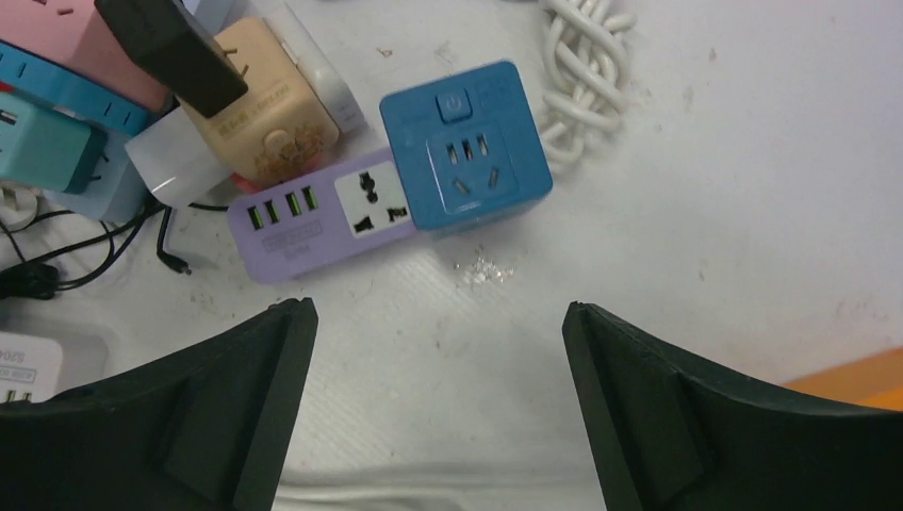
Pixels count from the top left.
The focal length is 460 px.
Operator: How wide does the blue plastic cube socket at (465, 144) measure? No need to be exact.
Robot: about 6 cm
